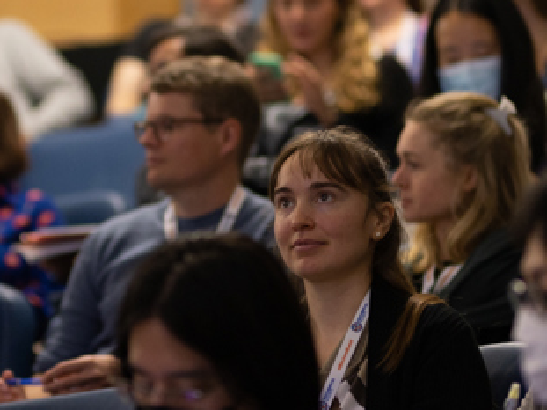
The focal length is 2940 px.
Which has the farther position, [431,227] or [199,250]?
[431,227]

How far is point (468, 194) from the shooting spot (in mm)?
6105

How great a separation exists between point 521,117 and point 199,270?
3.66 m

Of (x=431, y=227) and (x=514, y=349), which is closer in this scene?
(x=514, y=349)

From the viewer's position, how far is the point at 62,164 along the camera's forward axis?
1025 cm

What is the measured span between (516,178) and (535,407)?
1.91 meters

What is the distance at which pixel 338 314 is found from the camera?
16.3 ft

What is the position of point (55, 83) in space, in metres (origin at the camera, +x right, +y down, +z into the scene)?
(-0.86, -0.48, 11.61)

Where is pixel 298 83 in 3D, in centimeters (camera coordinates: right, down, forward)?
(7, -36, 871)

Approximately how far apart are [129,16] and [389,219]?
9470 mm

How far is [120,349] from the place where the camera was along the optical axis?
12.0 ft

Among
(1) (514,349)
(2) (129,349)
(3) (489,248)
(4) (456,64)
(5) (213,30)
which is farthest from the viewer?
(5) (213,30)

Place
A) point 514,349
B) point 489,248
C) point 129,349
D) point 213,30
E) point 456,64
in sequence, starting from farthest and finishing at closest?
point 213,30 > point 456,64 > point 489,248 > point 514,349 > point 129,349

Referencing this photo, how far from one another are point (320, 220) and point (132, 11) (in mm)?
9592

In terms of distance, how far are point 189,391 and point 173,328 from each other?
0.28ft

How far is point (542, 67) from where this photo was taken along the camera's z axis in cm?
825

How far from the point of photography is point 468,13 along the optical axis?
7412mm

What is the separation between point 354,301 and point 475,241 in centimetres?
104

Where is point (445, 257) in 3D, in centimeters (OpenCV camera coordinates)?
(35, 11, 607)

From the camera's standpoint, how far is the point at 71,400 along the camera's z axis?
500 centimetres

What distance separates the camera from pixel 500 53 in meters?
7.35

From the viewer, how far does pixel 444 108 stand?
6.13 meters

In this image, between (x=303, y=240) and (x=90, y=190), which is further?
(x=90, y=190)
